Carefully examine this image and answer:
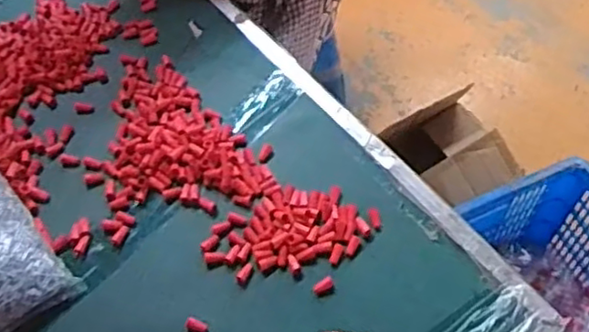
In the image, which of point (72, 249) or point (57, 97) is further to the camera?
point (57, 97)

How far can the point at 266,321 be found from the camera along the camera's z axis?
0.742 metres

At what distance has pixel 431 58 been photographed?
6.092 feet

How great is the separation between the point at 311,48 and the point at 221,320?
0.630m

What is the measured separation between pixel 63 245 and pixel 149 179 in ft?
0.395

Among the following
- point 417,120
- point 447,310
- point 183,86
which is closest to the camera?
point 447,310

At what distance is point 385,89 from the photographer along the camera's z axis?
1806 millimetres

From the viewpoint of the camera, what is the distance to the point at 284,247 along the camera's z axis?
0.767m

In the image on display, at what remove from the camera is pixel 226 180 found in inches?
32.11

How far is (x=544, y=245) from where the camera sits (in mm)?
1482

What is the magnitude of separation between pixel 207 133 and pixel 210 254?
160 mm

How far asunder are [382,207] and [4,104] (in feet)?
1.681

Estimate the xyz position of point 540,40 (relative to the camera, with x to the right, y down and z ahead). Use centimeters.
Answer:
(72.8, -36.9, 187.9)

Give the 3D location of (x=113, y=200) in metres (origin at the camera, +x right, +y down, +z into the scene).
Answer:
(-0.217, 0.040, 0.817)

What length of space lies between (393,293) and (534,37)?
138.5 centimetres

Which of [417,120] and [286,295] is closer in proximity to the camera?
[286,295]

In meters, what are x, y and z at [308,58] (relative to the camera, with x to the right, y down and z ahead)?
(0.027, -0.205, 1.232)

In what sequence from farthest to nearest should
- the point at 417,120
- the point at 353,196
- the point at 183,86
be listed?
the point at 417,120
the point at 183,86
the point at 353,196

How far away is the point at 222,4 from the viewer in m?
0.974

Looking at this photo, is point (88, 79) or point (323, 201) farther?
point (88, 79)

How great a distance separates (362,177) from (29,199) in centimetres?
40.2

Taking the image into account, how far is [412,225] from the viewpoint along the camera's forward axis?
77.6 cm

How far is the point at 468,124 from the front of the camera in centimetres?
154.1
